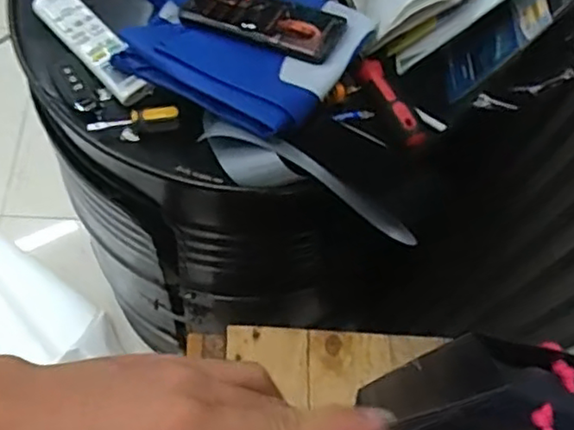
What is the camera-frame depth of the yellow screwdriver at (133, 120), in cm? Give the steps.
Opposite edges: (87, 124), (179, 111)
Real size parallel to the image plane ≈ 9.4 cm
Size in the image = sqrt((179 - 87)^2 + (124 - 111)^2) = 93 px
Focal length ≈ 630 px
Distance = focal length * real size / size in the image = 630 * 9.4 / 93 = 63.7 cm
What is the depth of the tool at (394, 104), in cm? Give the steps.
Opposite edges: (361, 60), (418, 147)
Real size parallel to the image plane ≈ 10.8 cm
Size in the image = sqrt((418 - 361)^2 + (147 - 60)^2) = 104 px
Distance = focal length * real size / size in the image = 630 * 10.8 / 104 = 65.4 cm
